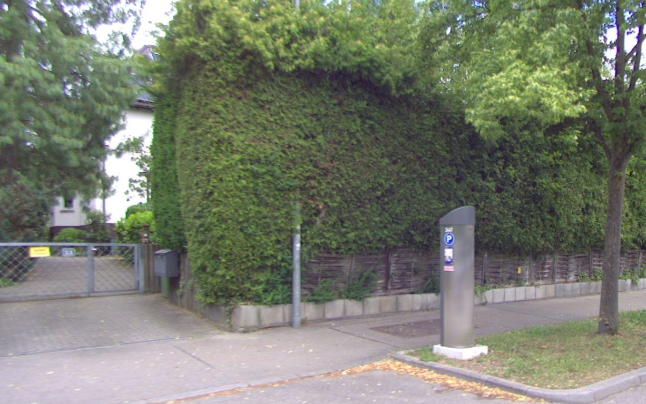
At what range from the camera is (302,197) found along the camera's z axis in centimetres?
863

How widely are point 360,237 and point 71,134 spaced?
40.7 ft

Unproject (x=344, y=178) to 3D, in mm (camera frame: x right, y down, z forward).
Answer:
(371, -365, 8734)

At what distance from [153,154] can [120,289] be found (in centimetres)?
331

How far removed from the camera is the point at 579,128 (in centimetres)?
1215

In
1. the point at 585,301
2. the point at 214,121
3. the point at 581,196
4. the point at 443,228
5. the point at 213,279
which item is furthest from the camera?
the point at 581,196

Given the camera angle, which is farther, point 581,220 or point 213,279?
point 581,220

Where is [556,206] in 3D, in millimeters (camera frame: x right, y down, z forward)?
(5549, 85, 11899)

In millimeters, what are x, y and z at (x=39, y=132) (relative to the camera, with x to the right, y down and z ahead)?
(-7178, -1662, 14536)

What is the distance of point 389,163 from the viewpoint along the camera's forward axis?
30.3ft

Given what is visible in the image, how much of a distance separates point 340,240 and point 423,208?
71.4 inches

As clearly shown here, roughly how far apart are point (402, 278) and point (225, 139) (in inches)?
174

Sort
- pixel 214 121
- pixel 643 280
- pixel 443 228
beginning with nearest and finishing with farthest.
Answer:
1. pixel 443 228
2. pixel 214 121
3. pixel 643 280

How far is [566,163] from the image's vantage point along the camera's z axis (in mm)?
11916

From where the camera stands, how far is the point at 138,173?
1355 cm

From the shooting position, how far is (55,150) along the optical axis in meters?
15.4

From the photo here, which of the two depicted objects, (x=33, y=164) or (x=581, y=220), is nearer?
(x=581, y=220)

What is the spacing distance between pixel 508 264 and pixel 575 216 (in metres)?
2.12

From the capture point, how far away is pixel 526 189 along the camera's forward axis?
37.5 ft

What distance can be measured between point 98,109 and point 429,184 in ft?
35.1

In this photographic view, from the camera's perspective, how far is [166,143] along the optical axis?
9.89 meters

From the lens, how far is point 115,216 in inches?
1051
